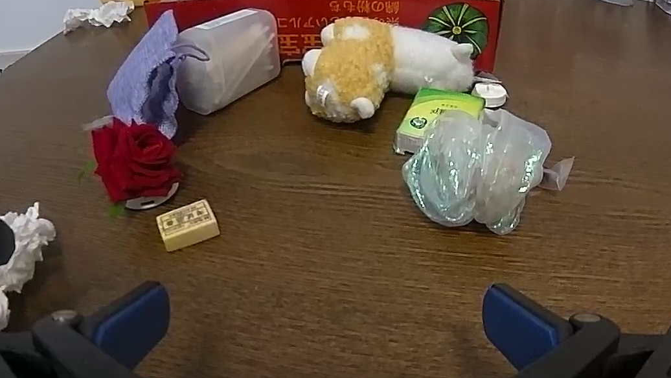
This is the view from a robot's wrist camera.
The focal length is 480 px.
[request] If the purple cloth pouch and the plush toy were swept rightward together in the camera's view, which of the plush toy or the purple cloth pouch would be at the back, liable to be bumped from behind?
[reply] the purple cloth pouch
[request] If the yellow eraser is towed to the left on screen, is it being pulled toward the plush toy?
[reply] no
